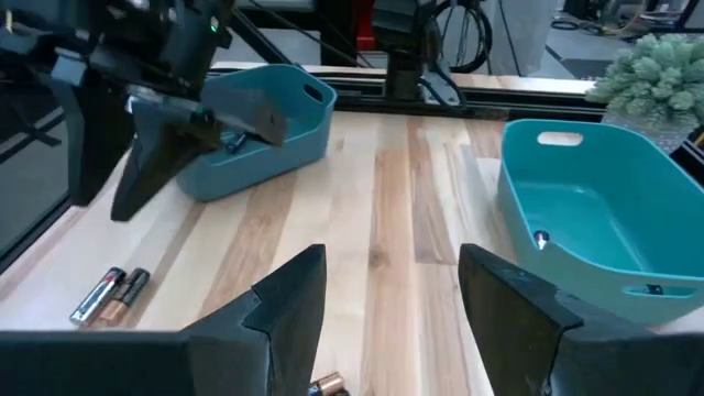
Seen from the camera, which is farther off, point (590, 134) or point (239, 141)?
Point (239, 141)

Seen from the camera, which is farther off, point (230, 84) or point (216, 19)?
Point (230, 84)

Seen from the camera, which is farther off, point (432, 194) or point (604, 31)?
Point (604, 31)

